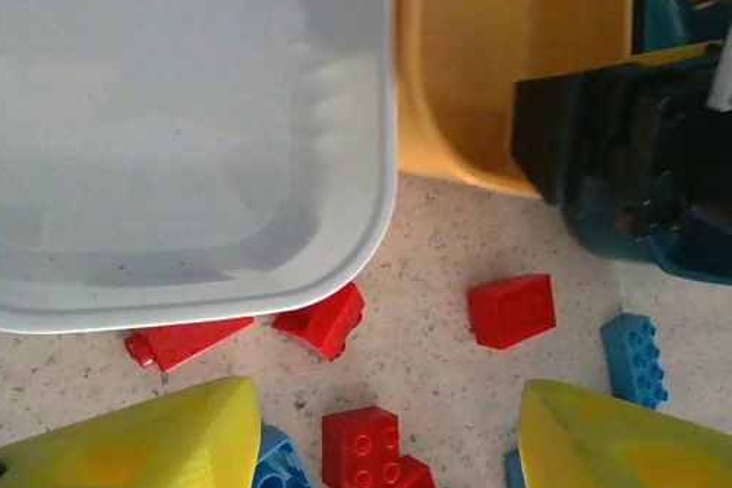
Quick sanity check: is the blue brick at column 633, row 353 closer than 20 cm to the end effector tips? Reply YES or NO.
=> NO
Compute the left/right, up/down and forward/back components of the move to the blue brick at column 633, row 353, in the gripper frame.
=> right 16.5 cm, then down 19.5 cm, then forward 23.0 cm
